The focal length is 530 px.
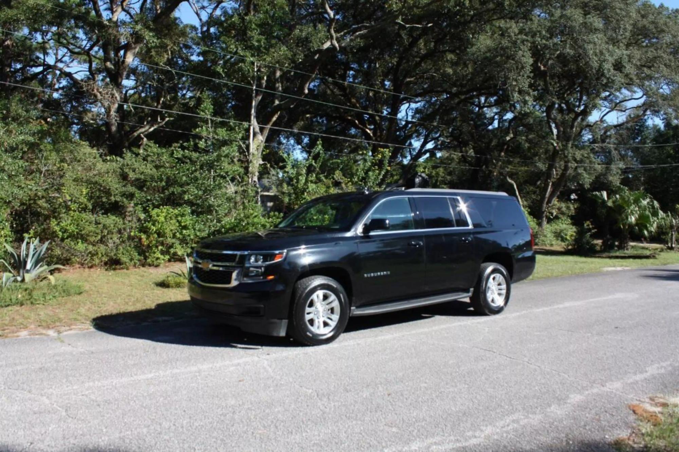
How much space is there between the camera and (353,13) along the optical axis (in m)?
26.6

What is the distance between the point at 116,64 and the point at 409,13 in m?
13.0

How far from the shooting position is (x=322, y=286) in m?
6.48

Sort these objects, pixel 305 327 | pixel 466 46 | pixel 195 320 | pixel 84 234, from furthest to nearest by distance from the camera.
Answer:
pixel 466 46, pixel 84 234, pixel 195 320, pixel 305 327

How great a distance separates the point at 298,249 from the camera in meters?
6.39

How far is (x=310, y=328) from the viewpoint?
6.42 meters

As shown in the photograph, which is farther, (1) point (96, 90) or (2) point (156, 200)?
(1) point (96, 90)

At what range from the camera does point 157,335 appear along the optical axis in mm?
7078

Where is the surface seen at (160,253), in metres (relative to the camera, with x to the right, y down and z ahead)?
(-4.47, 0.68, 13.34)

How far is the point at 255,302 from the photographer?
6.15 m

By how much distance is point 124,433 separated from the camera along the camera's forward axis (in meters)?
3.89

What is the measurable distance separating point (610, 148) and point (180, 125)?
2705 cm

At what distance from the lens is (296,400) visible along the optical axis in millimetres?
4652

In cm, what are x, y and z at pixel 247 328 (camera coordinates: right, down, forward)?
(-109, 122, 631)

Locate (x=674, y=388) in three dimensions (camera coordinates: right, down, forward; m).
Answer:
(3.18, 1.54, 5.07)

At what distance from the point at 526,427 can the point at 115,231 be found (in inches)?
439

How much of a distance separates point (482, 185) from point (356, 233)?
34537mm

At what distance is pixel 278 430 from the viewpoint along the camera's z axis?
4.01 meters

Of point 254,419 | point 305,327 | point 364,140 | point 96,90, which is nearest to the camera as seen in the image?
point 254,419

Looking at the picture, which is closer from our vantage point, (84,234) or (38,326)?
(38,326)

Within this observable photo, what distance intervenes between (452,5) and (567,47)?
5.42m

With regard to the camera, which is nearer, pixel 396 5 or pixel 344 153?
pixel 396 5

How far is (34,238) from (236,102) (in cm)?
1518
